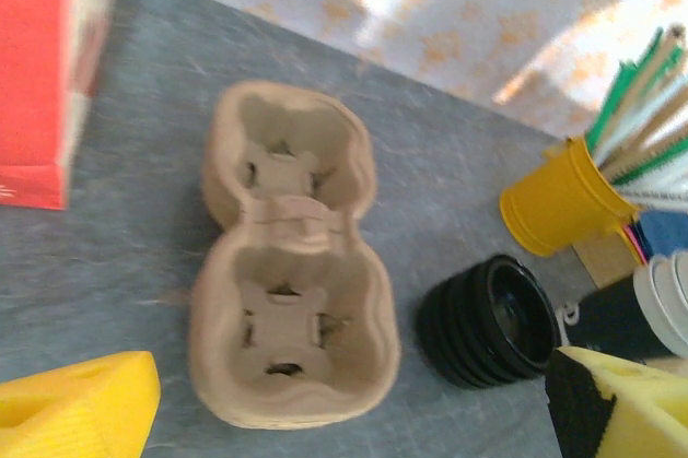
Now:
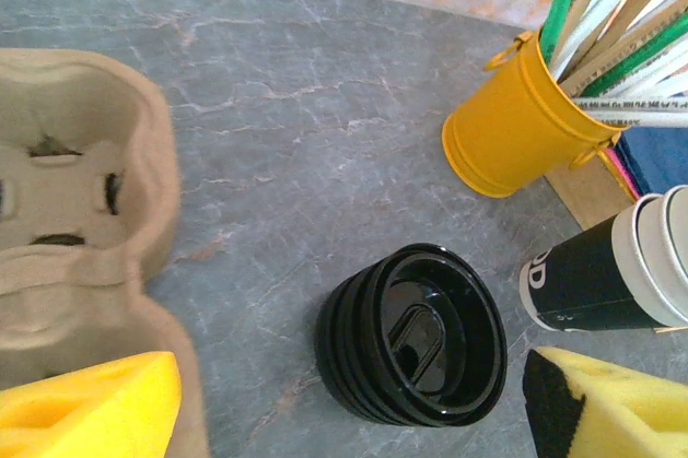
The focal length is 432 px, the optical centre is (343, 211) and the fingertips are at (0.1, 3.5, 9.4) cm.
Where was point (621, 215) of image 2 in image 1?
[640, 269]
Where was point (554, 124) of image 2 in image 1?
[593, 198]
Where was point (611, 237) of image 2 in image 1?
[633, 283]
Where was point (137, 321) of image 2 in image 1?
[356, 255]
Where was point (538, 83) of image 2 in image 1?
[584, 169]
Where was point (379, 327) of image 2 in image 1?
[487, 298]
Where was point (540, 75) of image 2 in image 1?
[586, 164]
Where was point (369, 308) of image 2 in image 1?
[478, 287]
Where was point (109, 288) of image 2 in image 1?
[336, 233]
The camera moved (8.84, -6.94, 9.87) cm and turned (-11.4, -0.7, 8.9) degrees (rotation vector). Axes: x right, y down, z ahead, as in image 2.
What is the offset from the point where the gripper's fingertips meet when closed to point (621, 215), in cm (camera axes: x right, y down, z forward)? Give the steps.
Match in image 1: (640, 269)
Lens distortion: small
With the camera's turn undone = (640, 269) rotated by (11.4, 0.7, -8.9) degrees = (648, 135)
Parallax in y = 135 − 215 = -80 px
Pixels from centre = 135 − 211 = -76 px
Depth = (focal length × move down − pixels from centre × move ahead) ÷ parallax = (432 × (-6.94) − (-76) × 9.87) ÷ (-80) = (-2998.08 − (-750.12)) ÷ (-80) = -2247.96 ÷ (-80) = 28.1 cm
Right of the camera ≈ 18.3 cm
Down from the camera ≈ 0.3 cm
From the fingertips = (right, down, depth) − fingertips = (18.3, 0.3, 28.1) − (0.1, 3.5, 9.4) = (18.2, -3.2, 18.7) cm
Would closing now pinch that exact spot? no
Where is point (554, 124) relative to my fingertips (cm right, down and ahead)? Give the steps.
Match in image 1: (593, 198)
Lens distortion: small
With the camera's turn undone = (593, 198) rotated by (11.4, 0.7, -8.9) degrees = (597, 69)
Parallax in y = 69 − 124 = -55 px
Pixels from centre = 69 − 211 = -142 px
Depth = (focal length × move down − pixels from centre × move ahead) ÷ parallax = (432 × (-6.94) − (-142) × 9.87) ÷ (-55) = (-2998.08 − (-1401.54)) ÷ (-55) = -1596.54 ÷ (-55) = 29.0 cm
Right of the camera ≈ 14.3 cm
Down from the camera ≈ -6.0 cm
From the fingertips = (right, down, depth) − fingertips = (14.3, -6.0, 29.0) − (0.1, 3.5, 9.4) = (14.2, -9.5, 19.6) cm
Would closing now pinch that exact spot? no
